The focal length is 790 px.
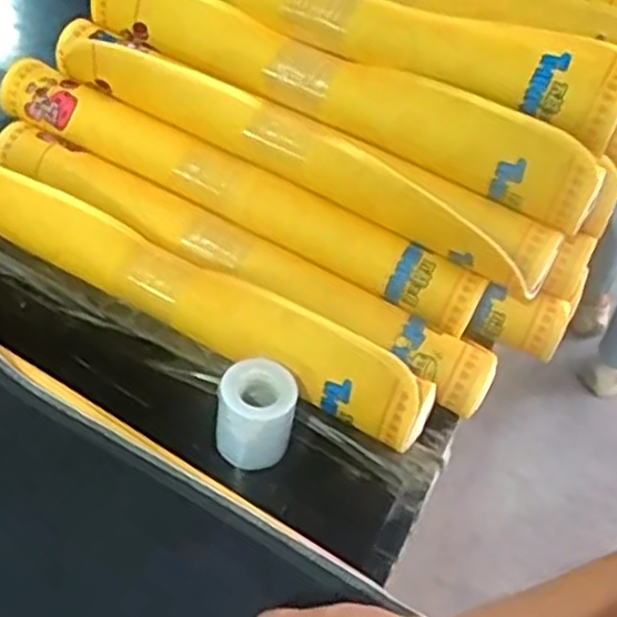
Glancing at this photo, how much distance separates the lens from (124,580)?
542 millimetres

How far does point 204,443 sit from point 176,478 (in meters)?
0.04

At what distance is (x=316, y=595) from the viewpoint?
55.1 cm

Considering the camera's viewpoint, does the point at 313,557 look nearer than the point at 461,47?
Yes

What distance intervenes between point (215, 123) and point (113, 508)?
0.35 m

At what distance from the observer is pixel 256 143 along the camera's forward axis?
2.347 ft

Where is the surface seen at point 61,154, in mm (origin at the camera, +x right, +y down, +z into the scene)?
(-235, -146, 732)

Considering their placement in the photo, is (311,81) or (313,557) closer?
(313,557)

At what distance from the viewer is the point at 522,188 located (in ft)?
2.12

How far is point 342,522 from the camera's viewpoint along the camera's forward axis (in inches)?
25.04

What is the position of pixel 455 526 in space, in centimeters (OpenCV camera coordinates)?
(30.4, 45.0, 169.3)

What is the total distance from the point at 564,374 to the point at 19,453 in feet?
5.43

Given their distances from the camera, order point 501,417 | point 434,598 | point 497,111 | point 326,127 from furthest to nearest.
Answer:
point 501,417, point 434,598, point 326,127, point 497,111

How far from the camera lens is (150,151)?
2.429 feet

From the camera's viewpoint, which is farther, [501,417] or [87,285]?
[501,417]

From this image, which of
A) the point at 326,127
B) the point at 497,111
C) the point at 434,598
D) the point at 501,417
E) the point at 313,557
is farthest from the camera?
the point at 501,417

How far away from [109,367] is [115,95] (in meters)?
0.27

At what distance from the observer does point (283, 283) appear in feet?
2.29

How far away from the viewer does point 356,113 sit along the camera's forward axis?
2.268ft

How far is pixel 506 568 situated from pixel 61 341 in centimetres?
124.9

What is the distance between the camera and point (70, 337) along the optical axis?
696mm

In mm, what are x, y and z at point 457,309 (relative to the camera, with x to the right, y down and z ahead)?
(125, 0, 669)

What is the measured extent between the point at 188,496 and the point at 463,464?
50.60 inches
